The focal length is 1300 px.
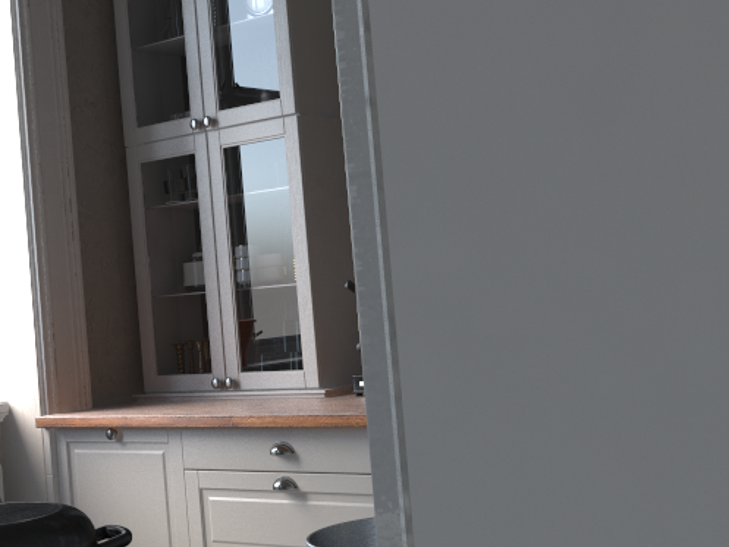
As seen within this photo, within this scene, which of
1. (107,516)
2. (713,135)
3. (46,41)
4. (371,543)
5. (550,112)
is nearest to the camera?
(713,135)

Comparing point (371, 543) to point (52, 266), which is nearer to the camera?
point (371, 543)

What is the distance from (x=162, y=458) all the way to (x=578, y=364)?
3765 millimetres

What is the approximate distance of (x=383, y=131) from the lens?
0.41 m

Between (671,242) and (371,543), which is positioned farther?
(371,543)

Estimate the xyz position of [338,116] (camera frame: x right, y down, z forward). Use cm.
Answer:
(-9, -54, 444)

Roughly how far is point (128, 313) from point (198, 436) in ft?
3.12

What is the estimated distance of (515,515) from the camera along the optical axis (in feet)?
1.28

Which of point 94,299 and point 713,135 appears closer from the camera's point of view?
point 713,135

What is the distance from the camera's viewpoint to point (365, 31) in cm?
41

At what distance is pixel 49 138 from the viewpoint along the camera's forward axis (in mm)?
4452

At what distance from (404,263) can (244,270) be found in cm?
403

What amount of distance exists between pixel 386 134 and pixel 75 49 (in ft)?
14.5

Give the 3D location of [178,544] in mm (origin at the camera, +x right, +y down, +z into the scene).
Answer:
(-577, 839, 4001)

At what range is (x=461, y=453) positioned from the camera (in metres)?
0.40

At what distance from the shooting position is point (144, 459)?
13.4 ft

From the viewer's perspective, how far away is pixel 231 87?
14.5 ft

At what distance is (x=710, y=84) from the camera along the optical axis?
35 cm

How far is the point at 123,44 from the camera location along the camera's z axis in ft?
15.4

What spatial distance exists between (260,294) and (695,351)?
404 cm

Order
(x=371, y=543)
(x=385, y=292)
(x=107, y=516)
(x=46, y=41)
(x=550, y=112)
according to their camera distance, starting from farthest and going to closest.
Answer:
1. (x=46, y=41)
2. (x=107, y=516)
3. (x=371, y=543)
4. (x=385, y=292)
5. (x=550, y=112)

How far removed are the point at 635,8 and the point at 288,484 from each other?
3436 mm

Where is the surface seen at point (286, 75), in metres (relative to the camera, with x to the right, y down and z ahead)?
(-0.26, -0.65, 4.26)
